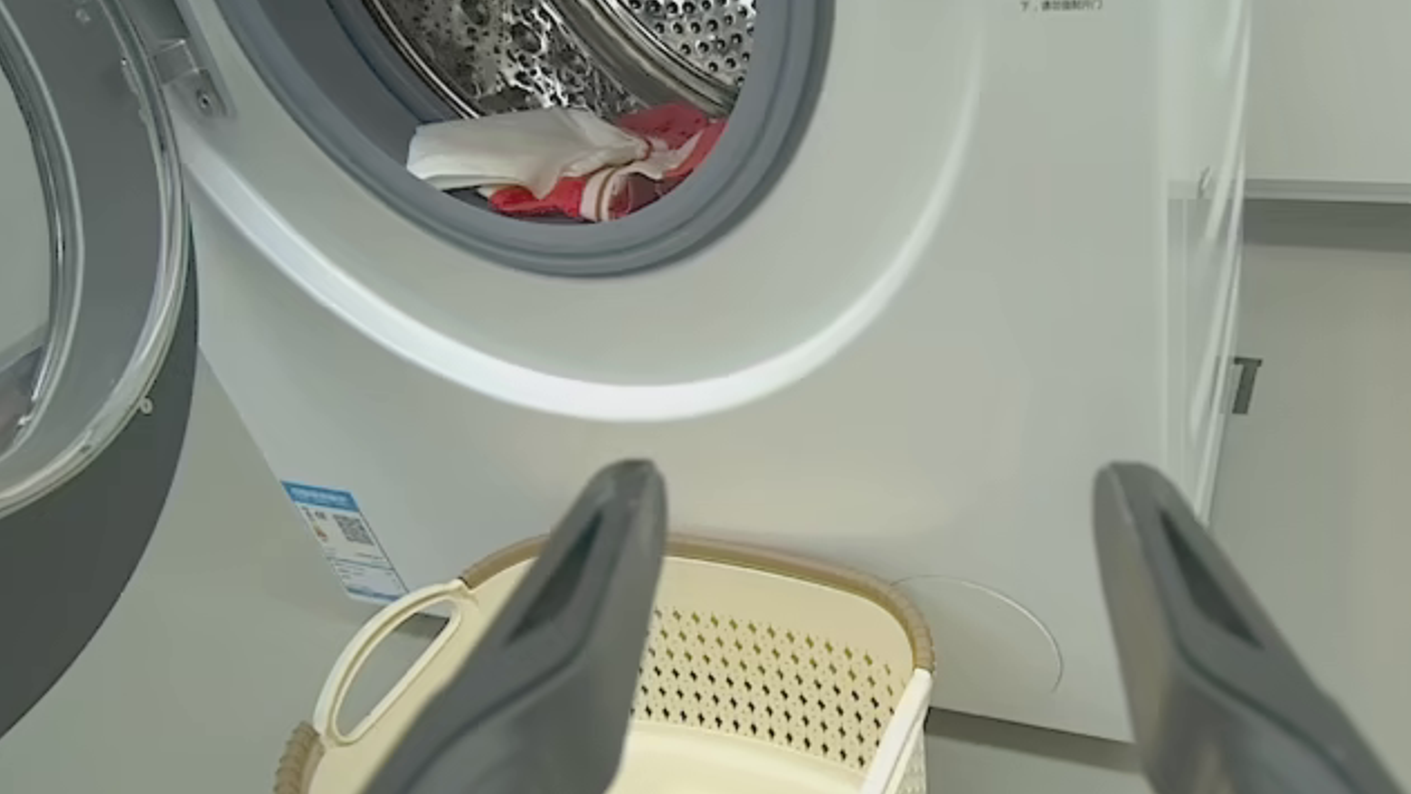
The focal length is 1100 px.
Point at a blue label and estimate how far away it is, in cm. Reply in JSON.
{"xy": [343, 528], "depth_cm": 73.2}
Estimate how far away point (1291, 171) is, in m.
0.971
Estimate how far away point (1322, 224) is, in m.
1.108
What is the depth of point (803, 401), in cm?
52.6
